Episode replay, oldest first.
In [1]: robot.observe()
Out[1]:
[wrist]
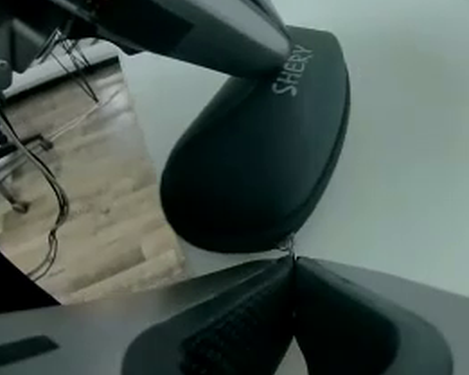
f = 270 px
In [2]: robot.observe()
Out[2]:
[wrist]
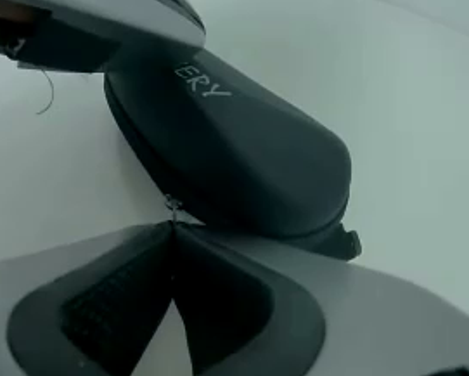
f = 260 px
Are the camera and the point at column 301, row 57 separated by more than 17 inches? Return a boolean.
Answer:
false
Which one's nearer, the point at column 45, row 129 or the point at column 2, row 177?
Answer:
point at column 2, row 177
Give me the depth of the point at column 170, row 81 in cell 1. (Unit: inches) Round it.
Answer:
9
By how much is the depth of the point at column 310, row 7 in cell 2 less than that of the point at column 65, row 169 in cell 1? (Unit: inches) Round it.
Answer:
41
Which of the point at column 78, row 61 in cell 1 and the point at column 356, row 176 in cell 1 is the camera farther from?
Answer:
point at column 78, row 61 in cell 1
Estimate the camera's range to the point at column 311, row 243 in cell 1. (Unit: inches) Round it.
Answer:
5
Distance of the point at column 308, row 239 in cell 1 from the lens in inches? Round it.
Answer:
5
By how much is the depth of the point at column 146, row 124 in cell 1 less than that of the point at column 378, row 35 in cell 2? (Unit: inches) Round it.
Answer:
3
